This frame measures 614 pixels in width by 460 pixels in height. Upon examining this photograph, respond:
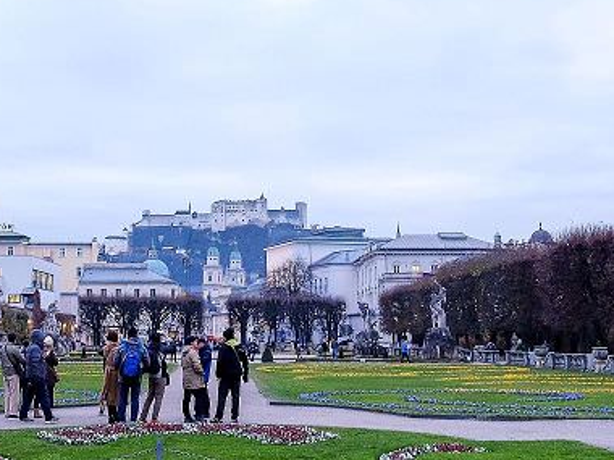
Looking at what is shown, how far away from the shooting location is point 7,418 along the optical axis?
25.0 metres

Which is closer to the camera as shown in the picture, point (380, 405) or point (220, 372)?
point (220, 372)

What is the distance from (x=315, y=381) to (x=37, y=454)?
26.2 metres

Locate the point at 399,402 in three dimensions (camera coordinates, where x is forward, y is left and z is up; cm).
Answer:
(2995, -243, -457)

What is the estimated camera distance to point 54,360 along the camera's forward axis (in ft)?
84.5

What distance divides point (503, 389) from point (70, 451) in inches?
900

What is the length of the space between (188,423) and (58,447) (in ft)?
15.5

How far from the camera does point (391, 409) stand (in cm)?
2742

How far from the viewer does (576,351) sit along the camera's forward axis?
6805 centimetres

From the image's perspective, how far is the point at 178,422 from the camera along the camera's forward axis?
77.8 ft

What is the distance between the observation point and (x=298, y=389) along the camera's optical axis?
37063mm

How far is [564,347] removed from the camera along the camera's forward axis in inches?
2768

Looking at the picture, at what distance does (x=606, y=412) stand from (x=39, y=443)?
14.2 m

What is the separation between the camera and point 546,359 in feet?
205

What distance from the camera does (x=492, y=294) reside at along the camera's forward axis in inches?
2983

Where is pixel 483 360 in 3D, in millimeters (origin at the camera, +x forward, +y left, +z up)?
(74736, -11615, -8568)

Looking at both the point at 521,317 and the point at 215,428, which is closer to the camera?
the point at 215,428

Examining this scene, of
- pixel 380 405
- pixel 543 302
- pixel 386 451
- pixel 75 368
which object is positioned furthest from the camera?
pixel 543 302

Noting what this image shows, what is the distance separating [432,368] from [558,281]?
876 cm

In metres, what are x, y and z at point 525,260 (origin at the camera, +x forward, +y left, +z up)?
(70.22, -13.63, -1.82)

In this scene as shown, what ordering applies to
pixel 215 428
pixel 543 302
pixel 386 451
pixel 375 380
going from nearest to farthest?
pixel 386 451
pixel 215 428
pixel 375 380
pixel 543 302

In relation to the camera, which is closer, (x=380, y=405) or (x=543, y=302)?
(x=380, y=405)

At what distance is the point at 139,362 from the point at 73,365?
36994 mm
